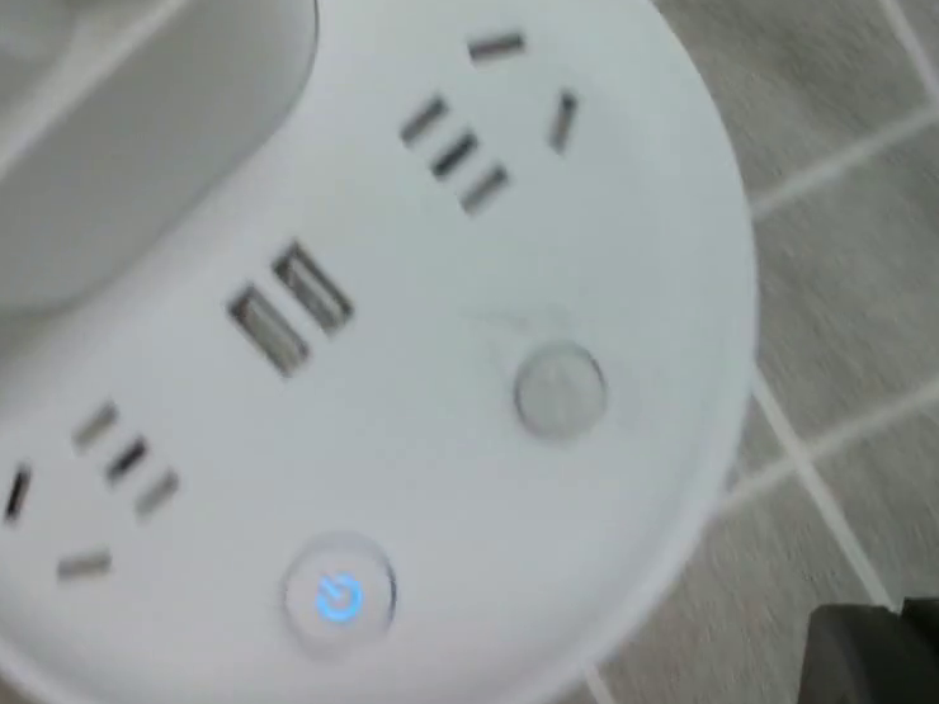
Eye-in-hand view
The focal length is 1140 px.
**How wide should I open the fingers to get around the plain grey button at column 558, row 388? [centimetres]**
1.3 centimetres

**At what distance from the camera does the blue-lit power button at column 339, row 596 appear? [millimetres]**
162 millimetres

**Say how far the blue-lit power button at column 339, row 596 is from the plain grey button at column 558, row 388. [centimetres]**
4.3 centimetres

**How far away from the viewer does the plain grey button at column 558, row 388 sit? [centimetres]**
16.2 centimetres

